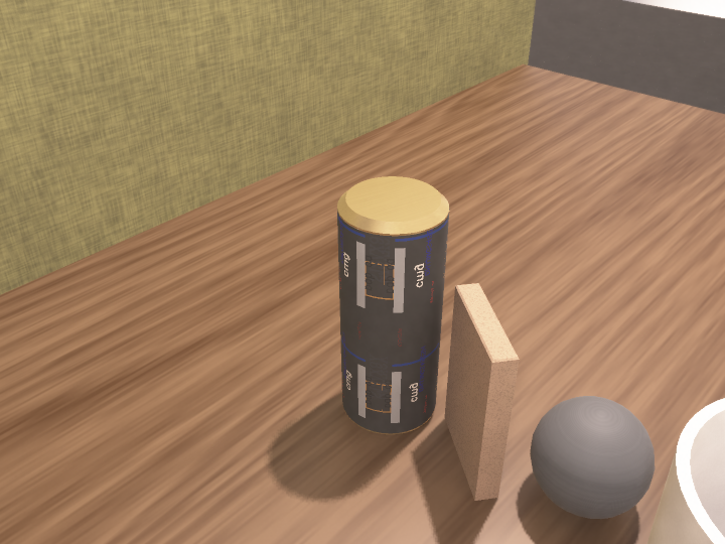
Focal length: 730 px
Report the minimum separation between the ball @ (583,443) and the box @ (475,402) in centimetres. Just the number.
1.4
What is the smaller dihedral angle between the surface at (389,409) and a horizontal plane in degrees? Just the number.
90
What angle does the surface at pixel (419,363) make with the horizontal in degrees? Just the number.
90
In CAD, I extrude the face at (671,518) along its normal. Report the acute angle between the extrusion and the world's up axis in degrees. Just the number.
89
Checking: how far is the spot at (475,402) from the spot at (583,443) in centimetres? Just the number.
5.1
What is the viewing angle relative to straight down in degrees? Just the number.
56
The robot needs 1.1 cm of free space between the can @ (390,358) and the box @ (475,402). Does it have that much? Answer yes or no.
no
